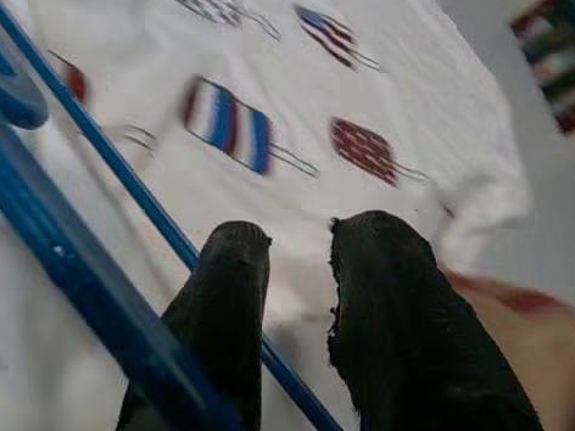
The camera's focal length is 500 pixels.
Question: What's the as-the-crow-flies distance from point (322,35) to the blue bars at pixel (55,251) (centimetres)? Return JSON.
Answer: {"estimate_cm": 29}

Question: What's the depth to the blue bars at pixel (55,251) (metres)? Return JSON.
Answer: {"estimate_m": 0.05}

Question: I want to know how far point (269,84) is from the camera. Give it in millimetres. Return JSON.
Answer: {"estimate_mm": 255}

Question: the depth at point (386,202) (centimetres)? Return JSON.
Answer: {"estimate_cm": 29}

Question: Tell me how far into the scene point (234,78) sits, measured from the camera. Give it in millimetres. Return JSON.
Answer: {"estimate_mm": 237}

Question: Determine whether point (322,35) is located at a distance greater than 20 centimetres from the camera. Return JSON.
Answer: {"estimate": true}

